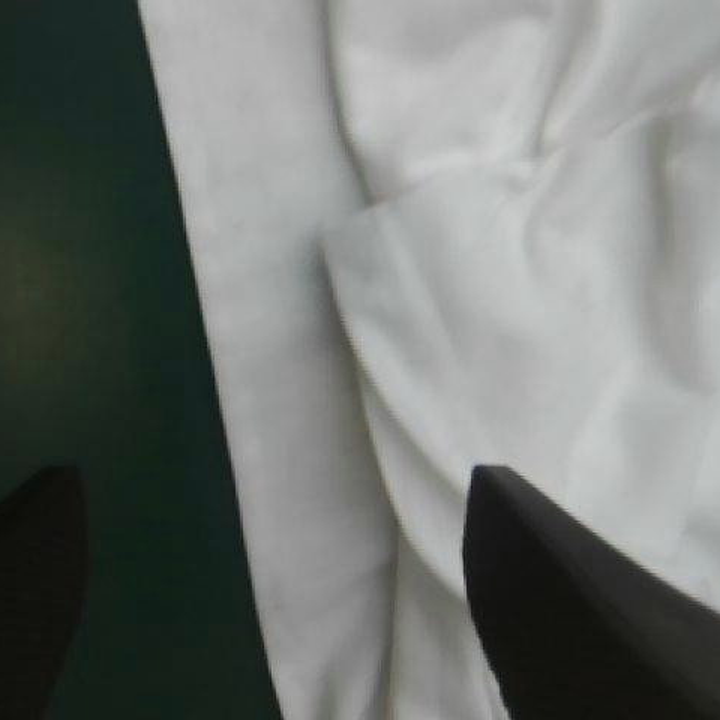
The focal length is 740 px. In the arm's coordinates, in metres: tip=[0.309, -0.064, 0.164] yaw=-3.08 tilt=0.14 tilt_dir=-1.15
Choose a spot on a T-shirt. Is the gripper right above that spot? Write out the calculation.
T-shirt: at (521, 300)
Where the gripper would land: (293, 369)
Error right in the image: about 0.055 m
Error up in the image: about 0.020 m
Image right, in the arm's axes = (cos(yaw), sin(yaw)) = (cos(-3.08), sin(-3.08)) = (-0.998, -0.062)
Image up, in the arm's axes = (-sin(yaw), cos(yaw)) = (0.062, -0.998)
Move = error right * image right + error up * image up = 0.055 * (-0.998, -0.062) + 0.020 * (0.062, -0.998) = (-0.054, -0.023) m
Target = tip + move = (0.309, -0.064) + (-0.054, -0.023) = (0.255, -0.087) m
Length of the move = sqrt((-0.054)^2 + (-0.023)^2) = 0.059 m
Lined up (within 0.02 m)? 0.059 >= 0.02, so no
